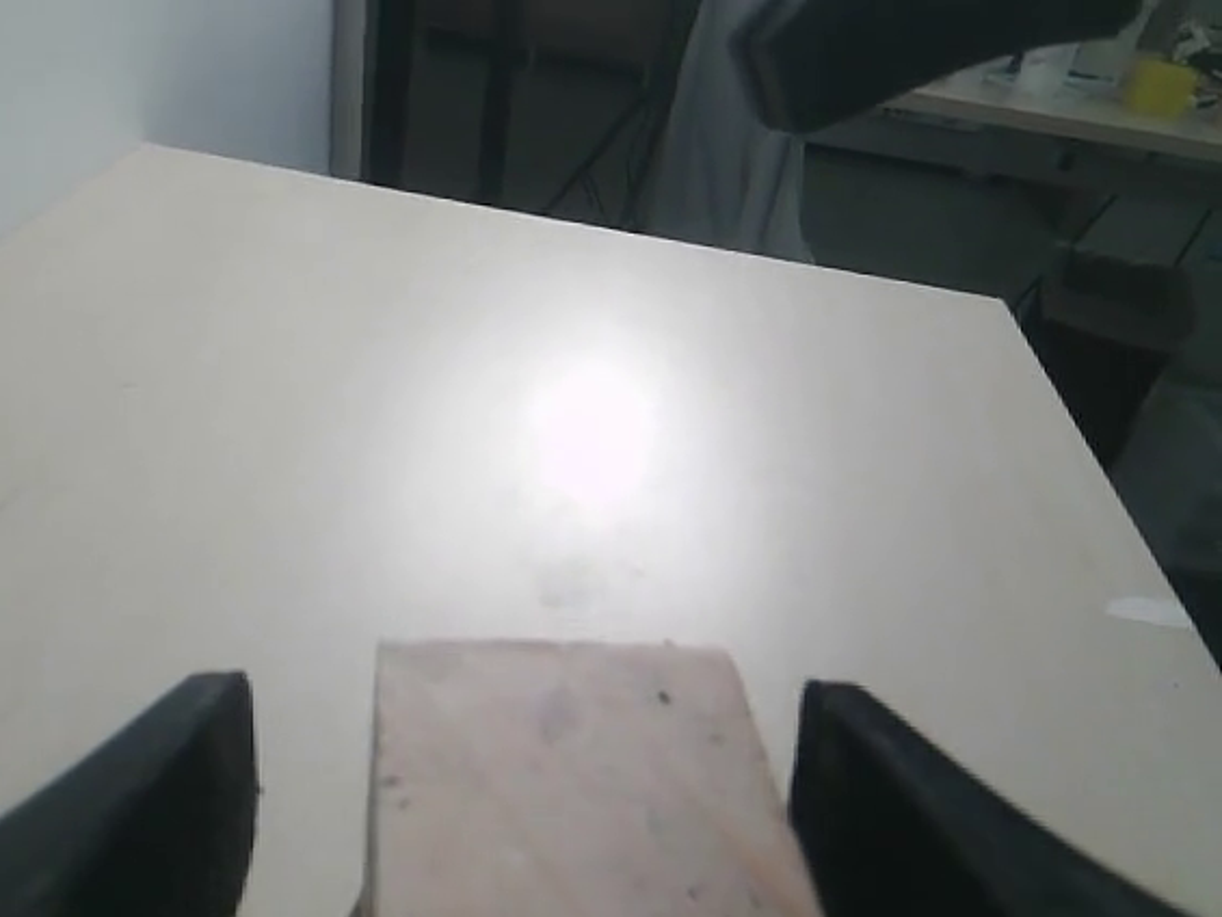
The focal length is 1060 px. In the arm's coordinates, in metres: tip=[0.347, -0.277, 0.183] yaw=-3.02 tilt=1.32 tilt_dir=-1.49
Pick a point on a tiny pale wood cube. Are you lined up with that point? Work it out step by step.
Tiny pale wood cube: pixel (585, 866)
Where the gripper would land if it went straight down: (540, 755)
Gap right in the picture ≈ 0.002 m
Gap up in the picture ≈ -0.025 m
Picture right, in the arm's axes = (cos(yaw), sin(yaw)) = (cos(-3.02), sin(-3.02)) = (-0.993, -0.121)
Picture up, in the arm's axes = (-sin(yaw), cos(yaw)) = (0.121, -0.993)
Move = gap right × picture right + gap up × picture up = 0.002 × (-0.993, -0.121) + (-0.025) × (0.121, -0.993) = (-0.005, 0.025) m
Target = tip + move = (0.347, -0.277) + (-0.005, 0.025) = (0.342, -0.252) m
Length of the move = √((-0.005)² + 0.025²) = 0.025 m
Lined up (within 0.02 m)? 0.025 ≥ 0.02, so no
